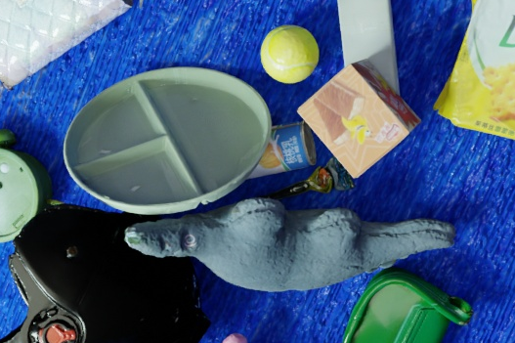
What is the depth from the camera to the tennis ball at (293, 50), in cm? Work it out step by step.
Edges: (259, 53), (319, 53)
Physical size across the line of sight ≈ 6.7 cm
Apparent size = 319 - 259 = 60 px
Focal length ≈ 900 px
Depth = focal length * physical size / apparent size = 900 * 6.7 / 60 = 100.5 cm
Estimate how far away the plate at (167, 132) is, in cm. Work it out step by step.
Edges: (64, 138), (269, 138)
Physical size across the line of sight ≈ 22.5 cm
Apparent size = 269 - 64 = 205 px
Depth = focal length * physical size / apparent size = 900 * 22.5 / 205 = 98.8 cm
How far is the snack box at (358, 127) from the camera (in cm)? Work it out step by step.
Edges: (329, 80), (389, 151)
Physical size across the line of sight ≈ 9.9 cm
Apparent size = sqrt((389 - 329)^2 + (151 - 80)^2) = 93 px
Depth = focal length * physical size / apparent size = 900 * 9.9 / 93 = 95.8 cm
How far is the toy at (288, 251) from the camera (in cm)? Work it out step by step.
Edges: (123, 238), (455, 238)
Physical size across the line of sight ≈ 36.1 cm
Apparent size = 455 - 123 = 332 px
Depth = focal length * physical size / apparent size = 900 * 36.1 / 332 = 97.9 cm
